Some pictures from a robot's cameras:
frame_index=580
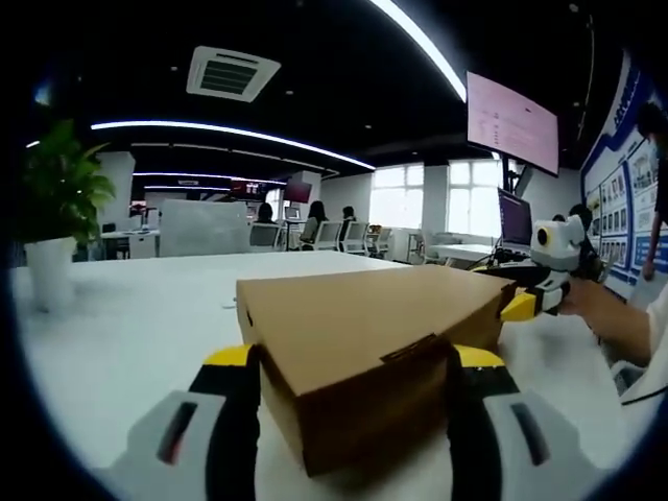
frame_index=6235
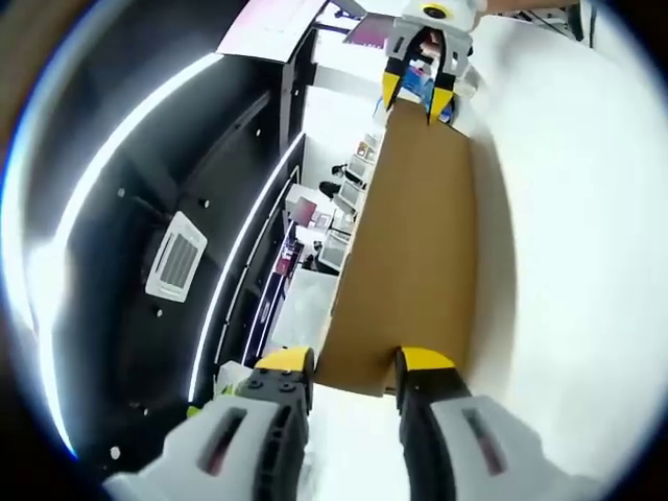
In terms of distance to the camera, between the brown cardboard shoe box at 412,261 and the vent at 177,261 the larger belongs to the vent.
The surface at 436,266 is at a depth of 14.6 cm.
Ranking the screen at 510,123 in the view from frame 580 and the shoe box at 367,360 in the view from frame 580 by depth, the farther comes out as the screen.
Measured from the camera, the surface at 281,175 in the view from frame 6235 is 471.8 cm away.
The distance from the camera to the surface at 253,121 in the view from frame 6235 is 282.4 cm.
